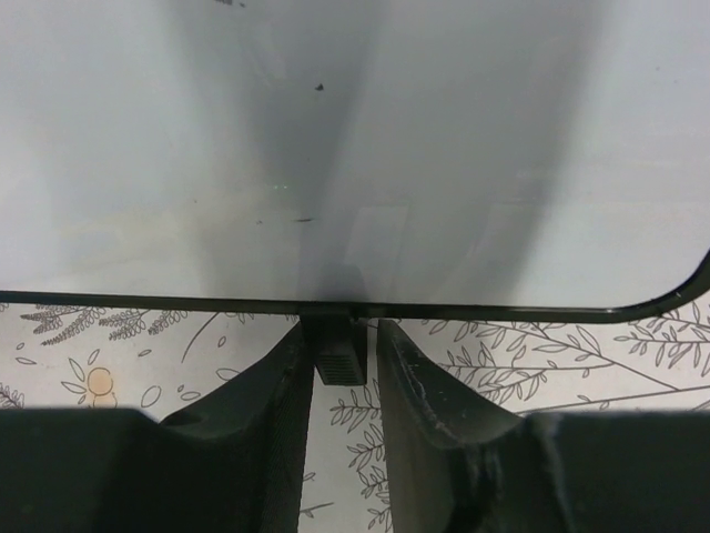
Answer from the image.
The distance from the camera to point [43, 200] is 108 millimeters.
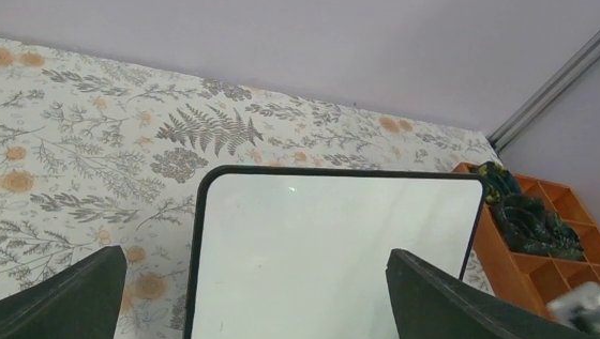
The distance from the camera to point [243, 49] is 692 millimeters.
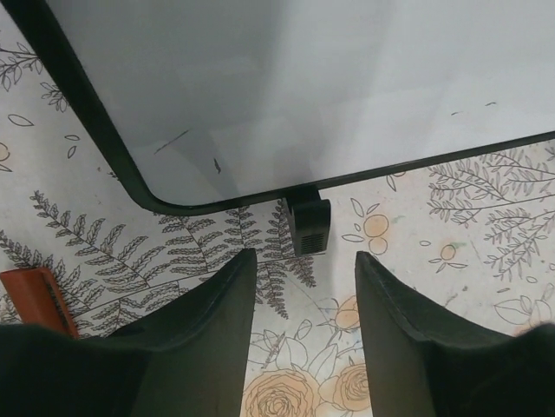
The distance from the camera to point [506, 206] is 185 millimeters.
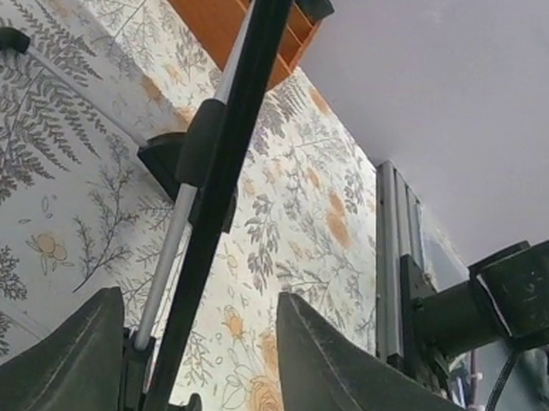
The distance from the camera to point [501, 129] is 844 millimeters.
